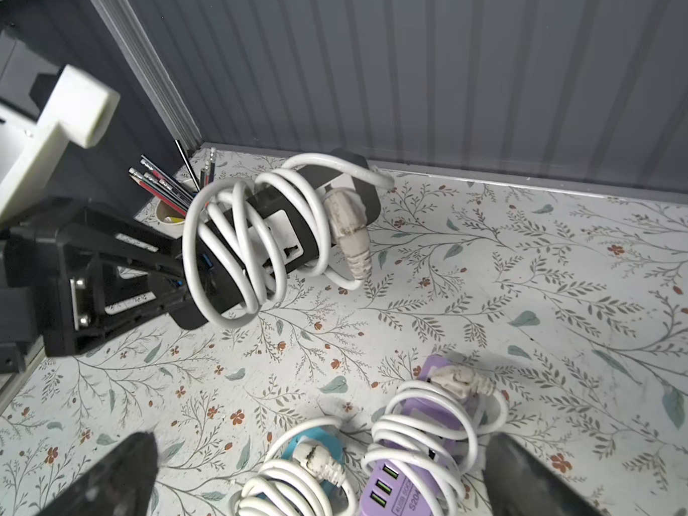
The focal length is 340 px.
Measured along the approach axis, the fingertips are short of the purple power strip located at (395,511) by 8.7 centimeters.
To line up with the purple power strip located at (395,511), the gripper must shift right.
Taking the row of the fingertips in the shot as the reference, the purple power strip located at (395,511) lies below it.
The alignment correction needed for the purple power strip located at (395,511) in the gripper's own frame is 5.4 centimeters right and 18.4 centimeters down.
